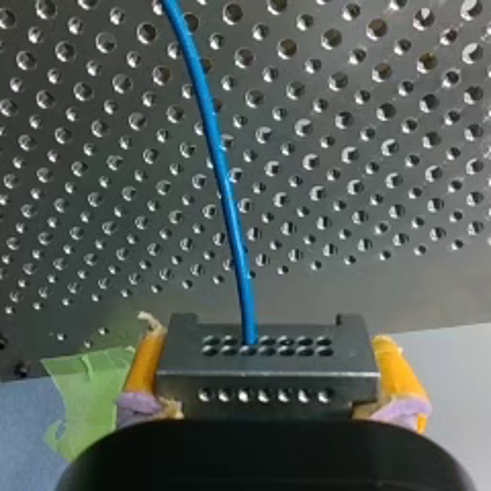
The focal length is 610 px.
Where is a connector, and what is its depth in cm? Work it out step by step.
Pixel: (266, 356)
Opposite edges: (158, 365), (377, 365)
Size in the image = 377 - 158 = 219 px
Actual size: about 4.0 cm
Depth = focal length * actual size / size in the image = 610 * 4.0 / 219 = 11.1 cm
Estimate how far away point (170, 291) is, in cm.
38.2
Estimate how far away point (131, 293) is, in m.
0.385
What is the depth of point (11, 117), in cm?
30.8
